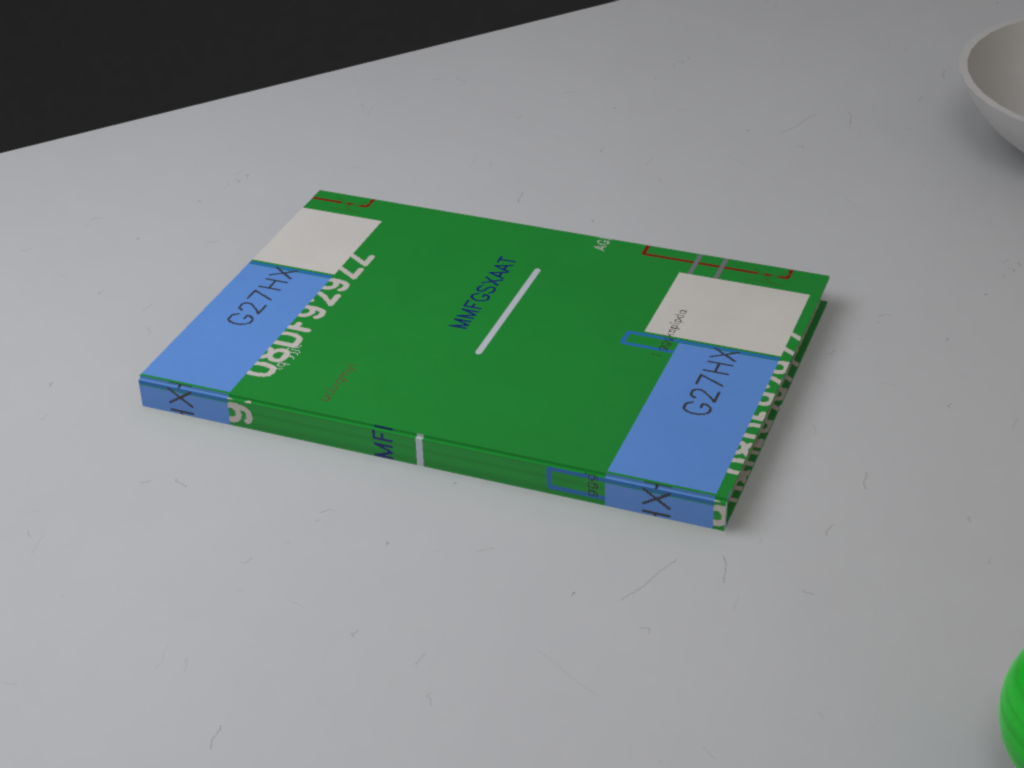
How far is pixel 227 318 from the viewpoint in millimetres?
562

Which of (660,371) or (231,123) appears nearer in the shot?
(660,371)

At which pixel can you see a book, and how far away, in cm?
(502, 354), 54.2 cm

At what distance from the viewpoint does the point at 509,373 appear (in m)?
0.534

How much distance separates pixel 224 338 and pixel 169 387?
27 mm

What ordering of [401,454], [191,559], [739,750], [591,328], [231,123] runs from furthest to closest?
[231,123] > [591,328] > [401,454] > [191,559] > [739,750]

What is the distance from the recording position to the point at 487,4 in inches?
96.08

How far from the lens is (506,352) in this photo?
0.543 meters

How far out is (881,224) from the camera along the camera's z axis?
0.623 m

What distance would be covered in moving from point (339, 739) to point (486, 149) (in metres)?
0.302

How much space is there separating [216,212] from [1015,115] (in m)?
0.276

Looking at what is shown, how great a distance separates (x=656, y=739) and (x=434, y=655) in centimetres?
6.0

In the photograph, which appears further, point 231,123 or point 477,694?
point 231,123

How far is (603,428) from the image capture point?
51.0 cm

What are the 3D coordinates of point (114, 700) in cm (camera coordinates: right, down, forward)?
(-9.5, 7.6, 44.0)

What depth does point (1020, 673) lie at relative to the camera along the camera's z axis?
394mm

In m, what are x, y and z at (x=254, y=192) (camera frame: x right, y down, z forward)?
(-0.091, -0.068, 0.651)

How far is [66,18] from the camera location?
2.431m
